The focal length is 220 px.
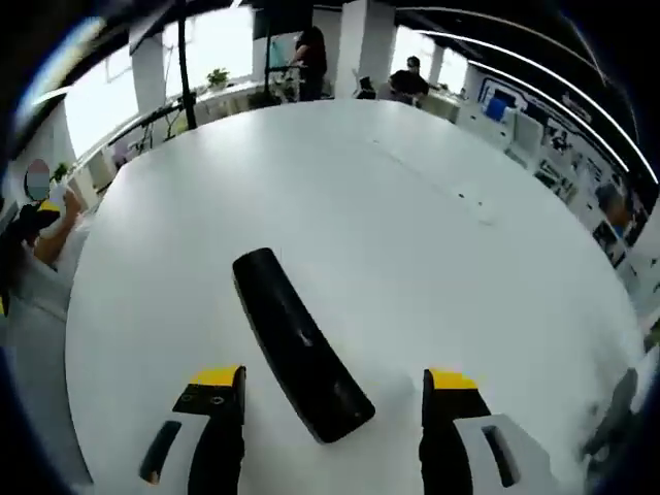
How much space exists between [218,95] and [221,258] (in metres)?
2.09

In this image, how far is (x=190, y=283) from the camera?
0.17 metres

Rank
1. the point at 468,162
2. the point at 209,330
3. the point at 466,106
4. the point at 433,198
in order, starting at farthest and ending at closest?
the point at 466,106, the point at 468,162, the point at 433,198, the point at 209,330

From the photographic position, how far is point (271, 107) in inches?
23.98

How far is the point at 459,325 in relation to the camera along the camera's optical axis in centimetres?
15.3

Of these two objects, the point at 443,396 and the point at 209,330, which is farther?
the point at 209,330

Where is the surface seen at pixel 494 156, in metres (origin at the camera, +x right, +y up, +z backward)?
(0.506, 0.336, -0.473)

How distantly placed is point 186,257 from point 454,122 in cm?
278.2

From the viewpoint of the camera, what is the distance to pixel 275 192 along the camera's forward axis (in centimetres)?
25.1

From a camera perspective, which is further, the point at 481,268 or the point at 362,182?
the point at 362,182

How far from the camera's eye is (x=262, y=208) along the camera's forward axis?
23.1 centimetres

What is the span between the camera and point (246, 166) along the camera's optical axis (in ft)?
0.97

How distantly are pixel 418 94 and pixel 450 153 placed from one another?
2233 millimetres

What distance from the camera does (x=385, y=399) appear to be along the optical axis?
12.0cm

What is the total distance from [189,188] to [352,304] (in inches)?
11.51

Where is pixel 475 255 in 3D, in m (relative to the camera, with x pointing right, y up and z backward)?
(0.159, 0.010, -0.202)

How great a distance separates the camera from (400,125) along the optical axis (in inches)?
19.51

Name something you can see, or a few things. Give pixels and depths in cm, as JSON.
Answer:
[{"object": "remote", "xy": [299, 343], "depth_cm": 12.8}, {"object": "bench", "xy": [433, 258], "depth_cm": 19.6}]
